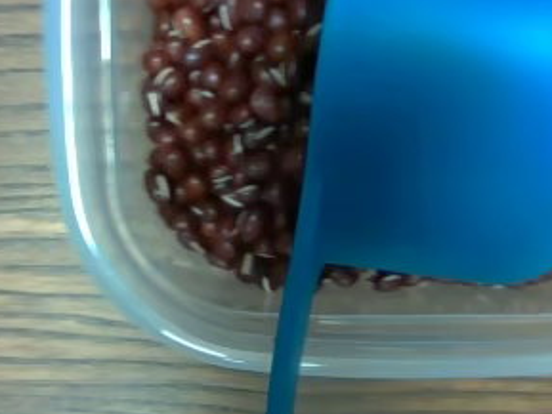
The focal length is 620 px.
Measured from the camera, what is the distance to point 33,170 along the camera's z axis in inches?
7.31

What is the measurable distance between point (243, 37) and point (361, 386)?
0.385 ft

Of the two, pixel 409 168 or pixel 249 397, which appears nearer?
pixel 409 168

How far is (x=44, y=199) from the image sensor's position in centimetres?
18.7

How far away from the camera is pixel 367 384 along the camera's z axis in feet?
0.653

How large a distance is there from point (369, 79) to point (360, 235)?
0.093ft

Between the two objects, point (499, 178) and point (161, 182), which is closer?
point (499, 178)

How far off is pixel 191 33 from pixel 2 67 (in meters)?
0.069

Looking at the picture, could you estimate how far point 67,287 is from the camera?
19.0 cm

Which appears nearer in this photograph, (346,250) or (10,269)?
(346,250)

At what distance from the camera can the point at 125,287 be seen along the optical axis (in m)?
0.116

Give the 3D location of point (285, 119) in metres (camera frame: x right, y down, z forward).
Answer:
(0.002, -0.020, 0.144)

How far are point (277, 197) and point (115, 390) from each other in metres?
0.094

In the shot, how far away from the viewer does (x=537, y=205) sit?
115mm

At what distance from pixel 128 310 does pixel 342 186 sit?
4.7cm

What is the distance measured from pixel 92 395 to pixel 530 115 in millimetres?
154

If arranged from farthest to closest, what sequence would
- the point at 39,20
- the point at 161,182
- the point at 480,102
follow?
the point at 39,20 > the point at 161,182 > the point at 480,102

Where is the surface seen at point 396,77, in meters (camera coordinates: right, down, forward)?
(0.021, -0.023, 0.111)

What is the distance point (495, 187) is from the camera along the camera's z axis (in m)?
0.114

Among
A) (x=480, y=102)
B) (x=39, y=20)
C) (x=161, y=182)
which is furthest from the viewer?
(x=39, y=20)

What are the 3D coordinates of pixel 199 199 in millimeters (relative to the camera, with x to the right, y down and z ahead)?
(-18, -2, 147)

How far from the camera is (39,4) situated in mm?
180

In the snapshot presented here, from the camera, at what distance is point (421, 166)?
0.113m
